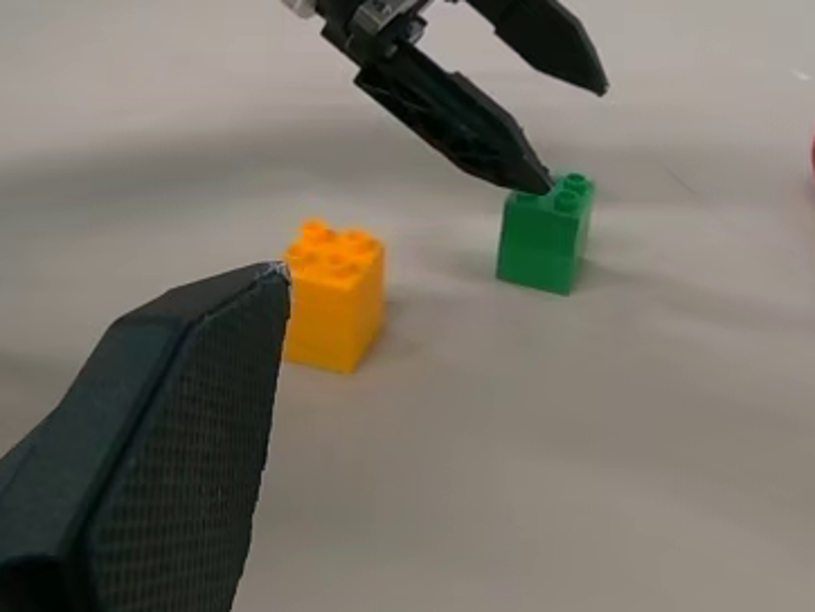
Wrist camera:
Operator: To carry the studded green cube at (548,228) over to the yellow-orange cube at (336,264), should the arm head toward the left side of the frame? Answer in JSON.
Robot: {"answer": "yes"}
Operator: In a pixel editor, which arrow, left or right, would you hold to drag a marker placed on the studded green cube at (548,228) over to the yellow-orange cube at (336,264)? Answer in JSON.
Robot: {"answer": "left"}
